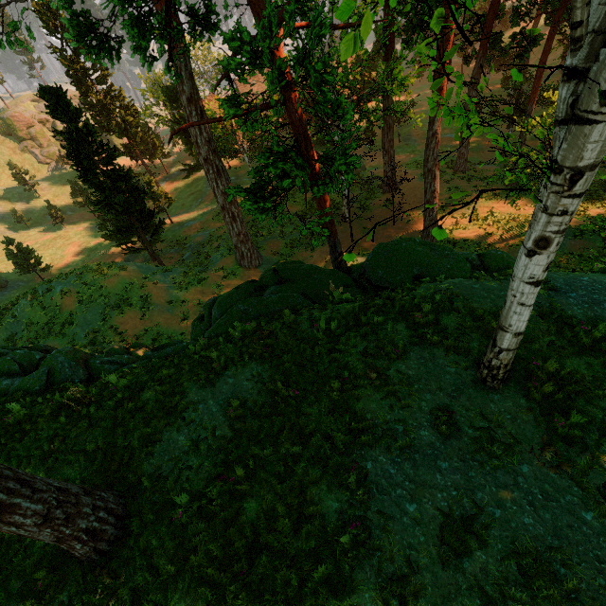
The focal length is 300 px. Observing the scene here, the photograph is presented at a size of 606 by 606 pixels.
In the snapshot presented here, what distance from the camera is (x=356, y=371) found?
6.91m

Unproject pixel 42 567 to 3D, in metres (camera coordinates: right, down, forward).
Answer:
(-4.82, 4.89, 5.60)

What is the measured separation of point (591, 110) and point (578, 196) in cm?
91

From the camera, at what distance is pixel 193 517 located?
5562 mm

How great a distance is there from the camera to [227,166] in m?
52.0

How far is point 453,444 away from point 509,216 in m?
22.9

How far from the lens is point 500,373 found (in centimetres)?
582

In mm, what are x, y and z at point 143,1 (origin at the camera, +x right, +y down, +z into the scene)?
(-4468, -8445, 8484)

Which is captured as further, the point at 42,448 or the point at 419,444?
the point at 42,448

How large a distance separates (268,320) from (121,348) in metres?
9.97

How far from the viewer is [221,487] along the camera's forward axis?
578 cm

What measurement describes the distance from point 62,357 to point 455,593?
12808mm

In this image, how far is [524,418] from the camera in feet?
18.5

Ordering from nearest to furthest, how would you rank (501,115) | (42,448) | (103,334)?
1. (42,448)
2. (103,334)
3. (501,115)

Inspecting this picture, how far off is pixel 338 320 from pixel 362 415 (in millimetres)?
2630

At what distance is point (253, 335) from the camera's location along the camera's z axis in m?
8.53

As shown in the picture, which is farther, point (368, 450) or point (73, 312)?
point (73, 312)

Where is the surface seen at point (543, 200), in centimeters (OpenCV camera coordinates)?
(290, -124, 367)

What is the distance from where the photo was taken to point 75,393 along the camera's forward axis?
7.73 meters

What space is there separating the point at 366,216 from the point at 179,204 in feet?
112

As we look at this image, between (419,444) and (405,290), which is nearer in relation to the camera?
(419,444)

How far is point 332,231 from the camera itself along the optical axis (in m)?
13.2

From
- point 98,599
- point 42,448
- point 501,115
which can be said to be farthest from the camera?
point 501,115
